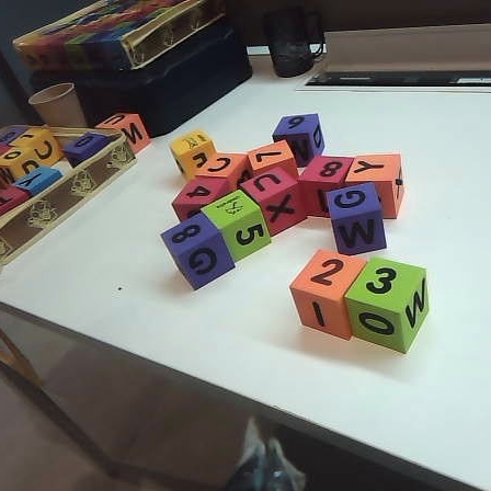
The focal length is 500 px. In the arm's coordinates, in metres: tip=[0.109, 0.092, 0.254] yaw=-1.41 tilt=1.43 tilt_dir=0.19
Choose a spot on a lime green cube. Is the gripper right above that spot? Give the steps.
Lime green cube: pixel (387, 304)
Where the gripper would land: below the image
Offset right in the image ≈ 0.023 m
Offset up in the image ≈ 0.226 m
Image right, in the arm's axes = (cos(yaw), sin(yaw)) = (cos(-1.41), sin(-1.41)) = (0.160, -0.987)
Image up, in the arm's axes = (-sin(yaw), cos(yaw)) = (0.987, 0.160)
Move = offset right * image right + offset up * image up = 0.023 * (0.160, -0.987) + 0.226 * (0.987, 0.160) = (0.227, 0.013) m
New position = tip + move = (0.109, 0.092) + (0.227, 0.013) = (0.336, 0.105) m
Distance to move = sqrt(0.227^2 + 0.013^2) = 0.227 m
Lined up (within 0.02 m)? 0.227 >= 0.02, so no
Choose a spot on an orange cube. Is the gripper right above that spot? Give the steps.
Orange cube: pixel (327, 292)
Where the gripper would land: below the image
Offset right in the image ≈ -0.025 m
Offset up in the image ≈ 0.248 m
Image right, in the arm's axes = (cos(yaw), sin(yaw)) = (cos(-1.41), sin(-1.41)) = (0.160, -0.987)
Image up, in the arm's axes = (-sin(yaw), cos(yaw)) = (0.987, 0.160)
Move = offset right * image right + offset up * image up = -0.025 * (0.160, -0.987) + 0.248 * (0.987, 0.160) = (0.241, 0.064) m
New position = tip + move = (0.109, 0.092) + (0.241, 0.064) = (0.350, 0.156) m
Distance to move = sqrt(0.241^2 + 0.064^2) = 0.249 m
Lined up (within 0.02 m)? 0.249 >= 0.02, so no
